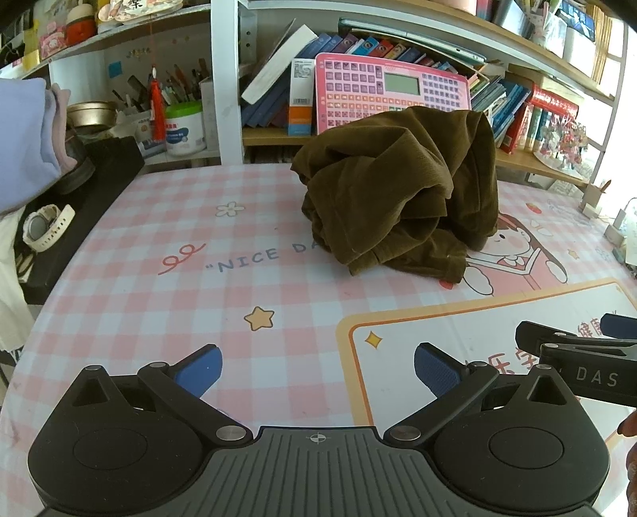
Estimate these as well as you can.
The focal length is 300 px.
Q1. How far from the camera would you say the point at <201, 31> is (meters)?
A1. Roughly 0.496 m.

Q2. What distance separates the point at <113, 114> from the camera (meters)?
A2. Approximately 0.433 m.

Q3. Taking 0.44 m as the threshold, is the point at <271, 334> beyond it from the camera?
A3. No.

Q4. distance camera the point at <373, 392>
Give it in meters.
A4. Roughly 0.204 m from the viewpoint.

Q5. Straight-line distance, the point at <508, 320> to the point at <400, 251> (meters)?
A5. Around 0.135 m.

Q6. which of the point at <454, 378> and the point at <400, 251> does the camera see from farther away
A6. The point at <400, 251>, by depth.

